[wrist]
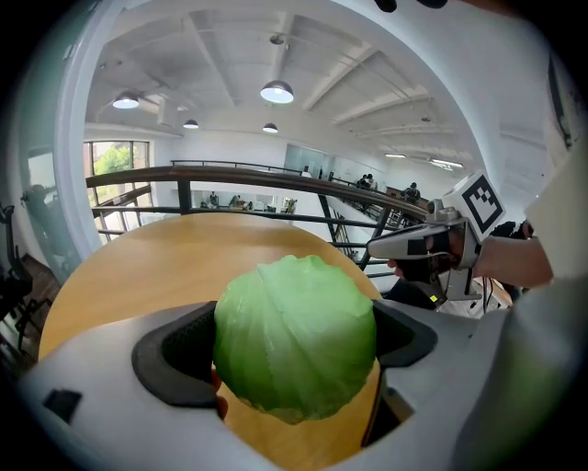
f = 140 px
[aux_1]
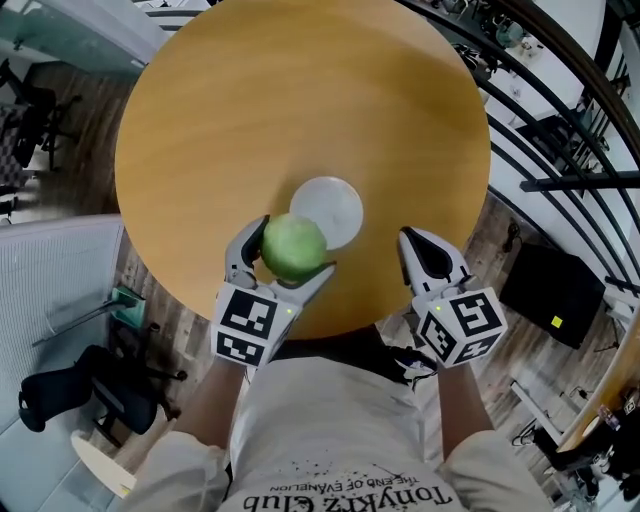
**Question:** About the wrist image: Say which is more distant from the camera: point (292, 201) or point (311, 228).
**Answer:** point (292, 201)

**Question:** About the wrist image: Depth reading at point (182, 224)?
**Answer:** 0.50 m

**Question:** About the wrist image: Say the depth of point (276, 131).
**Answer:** 4.24 m

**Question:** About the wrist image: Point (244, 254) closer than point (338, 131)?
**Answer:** yep

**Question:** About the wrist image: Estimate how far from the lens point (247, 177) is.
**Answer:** 0.63 m

